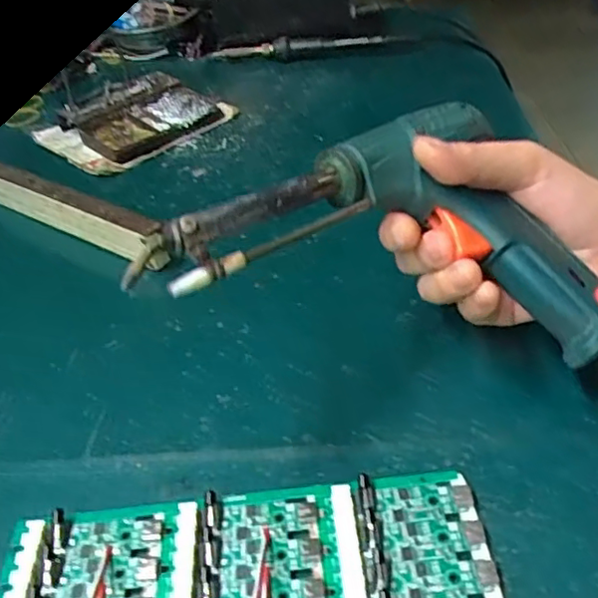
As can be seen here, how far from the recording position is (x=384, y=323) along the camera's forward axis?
0.34 m

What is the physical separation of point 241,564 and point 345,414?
87 millimetres

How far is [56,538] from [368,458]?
135 mm

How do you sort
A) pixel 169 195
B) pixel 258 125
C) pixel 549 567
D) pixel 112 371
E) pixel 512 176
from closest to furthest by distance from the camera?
1. pixel 549 567
2. pixel 512 176
3. pixel 112 371
4. pixel 169 195
5. pixel 258 125

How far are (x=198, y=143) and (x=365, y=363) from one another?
29.2cm

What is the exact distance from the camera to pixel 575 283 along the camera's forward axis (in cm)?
27.2

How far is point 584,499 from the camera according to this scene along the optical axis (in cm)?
25.0

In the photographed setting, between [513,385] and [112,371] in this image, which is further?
[112,371]

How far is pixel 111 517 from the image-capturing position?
0.26 meters

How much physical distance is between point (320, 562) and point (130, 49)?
0.63 m

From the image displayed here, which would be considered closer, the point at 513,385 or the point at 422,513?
the point at 422,513

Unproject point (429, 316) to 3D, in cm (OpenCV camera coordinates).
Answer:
(7.2, 1.0, 34.3)

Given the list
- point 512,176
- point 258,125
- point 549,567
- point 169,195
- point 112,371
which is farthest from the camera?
point 258,125

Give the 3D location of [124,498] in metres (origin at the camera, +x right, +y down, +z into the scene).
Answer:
(-0.076, 0.087, 0.267)

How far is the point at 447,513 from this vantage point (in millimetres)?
248

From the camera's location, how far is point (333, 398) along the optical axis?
12.03 inches

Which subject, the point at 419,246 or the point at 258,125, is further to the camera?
the point at 258,125

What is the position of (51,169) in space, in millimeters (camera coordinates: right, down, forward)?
(-212, -110, 527)

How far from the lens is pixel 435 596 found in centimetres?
22.3

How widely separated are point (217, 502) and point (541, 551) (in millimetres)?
130

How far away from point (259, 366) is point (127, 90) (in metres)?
0.36

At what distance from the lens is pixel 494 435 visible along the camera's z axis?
0.911ft

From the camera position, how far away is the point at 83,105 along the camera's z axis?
1.798ft
